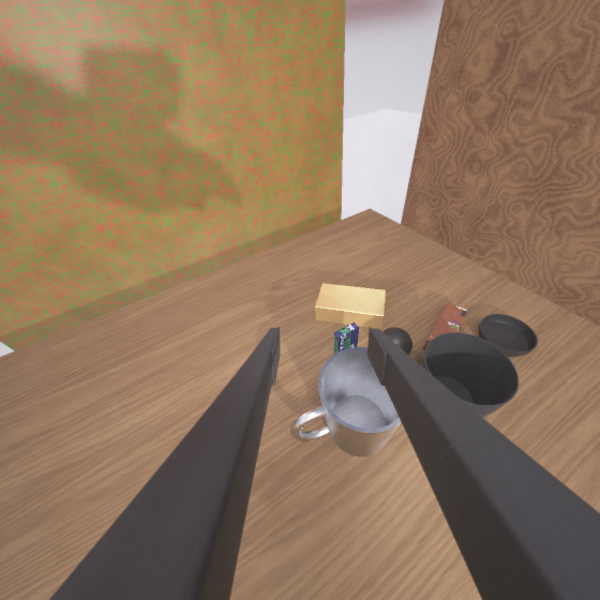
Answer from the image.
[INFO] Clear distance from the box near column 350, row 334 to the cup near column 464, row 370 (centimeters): 7.7
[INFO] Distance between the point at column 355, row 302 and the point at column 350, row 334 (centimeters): 7.7
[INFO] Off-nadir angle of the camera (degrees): 45
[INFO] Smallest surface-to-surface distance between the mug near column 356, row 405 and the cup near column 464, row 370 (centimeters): 3.0
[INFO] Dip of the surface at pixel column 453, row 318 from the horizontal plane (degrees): 0
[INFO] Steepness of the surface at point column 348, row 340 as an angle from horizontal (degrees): 90
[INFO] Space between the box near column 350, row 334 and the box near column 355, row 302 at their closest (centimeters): 4.0
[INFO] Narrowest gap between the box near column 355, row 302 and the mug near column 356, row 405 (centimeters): 10.4
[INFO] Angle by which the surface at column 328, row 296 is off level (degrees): 0
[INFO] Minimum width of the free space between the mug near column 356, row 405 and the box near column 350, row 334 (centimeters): 4.1
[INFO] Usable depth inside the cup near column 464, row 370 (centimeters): 7.1
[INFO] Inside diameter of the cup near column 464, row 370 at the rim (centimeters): 7.9
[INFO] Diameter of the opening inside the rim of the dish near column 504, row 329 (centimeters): 6.0
